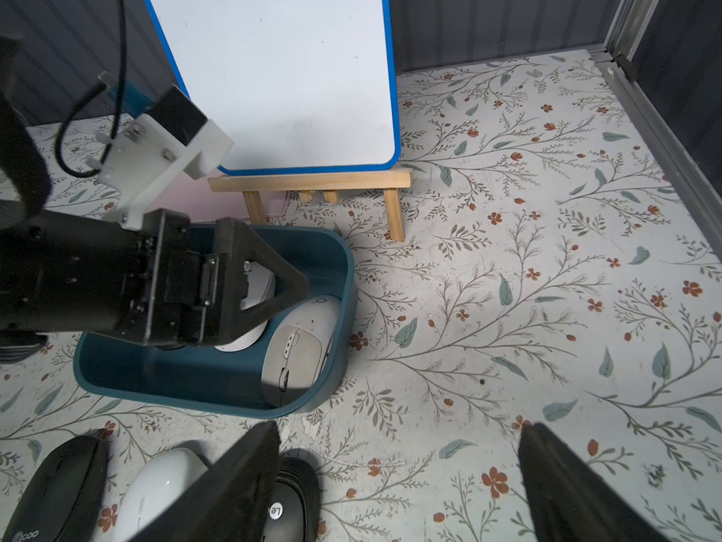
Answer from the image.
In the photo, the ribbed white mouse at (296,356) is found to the left of the gripper.
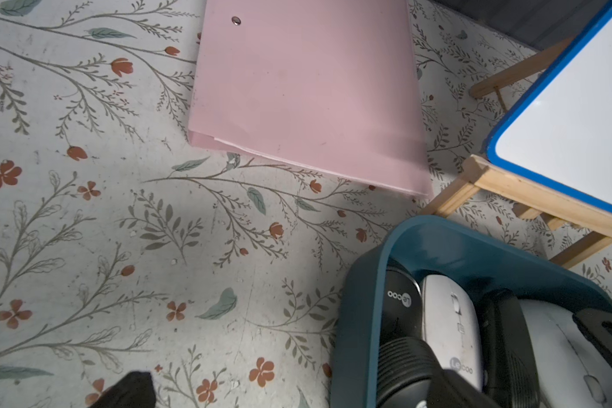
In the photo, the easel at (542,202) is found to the right of the gripper.
